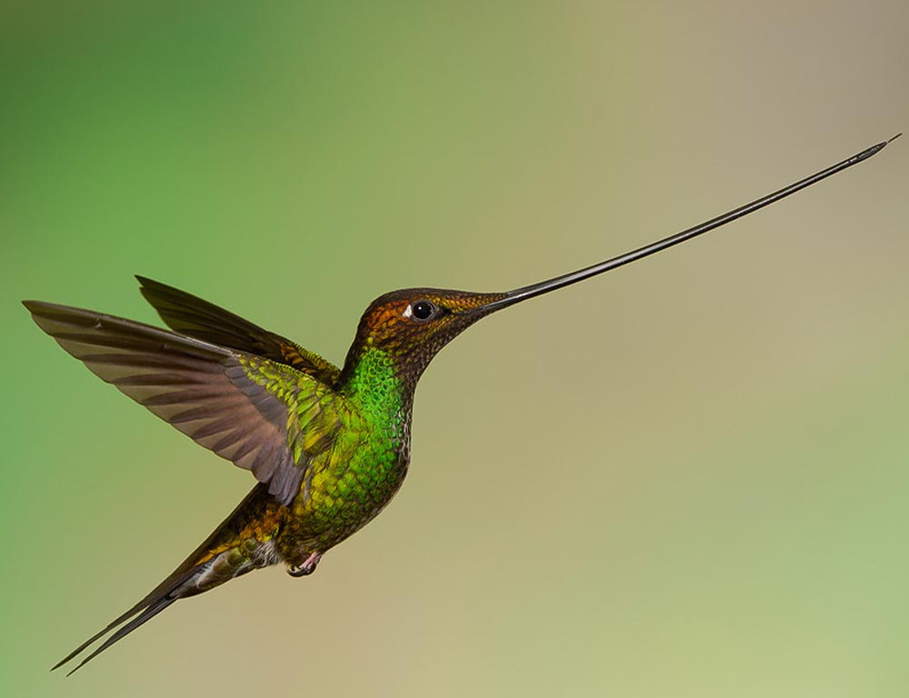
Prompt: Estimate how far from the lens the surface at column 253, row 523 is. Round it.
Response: The distance from the camera to the surface at column 253, row 523 is 15 in.

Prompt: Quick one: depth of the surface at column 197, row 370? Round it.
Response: The z-distance from the camera to the surface at column 197, row 370 is 14 in.

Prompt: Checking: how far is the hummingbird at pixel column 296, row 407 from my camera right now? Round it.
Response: Measured from the camera, the hummingbird at pixel column 296, row 407 is 15 in away.

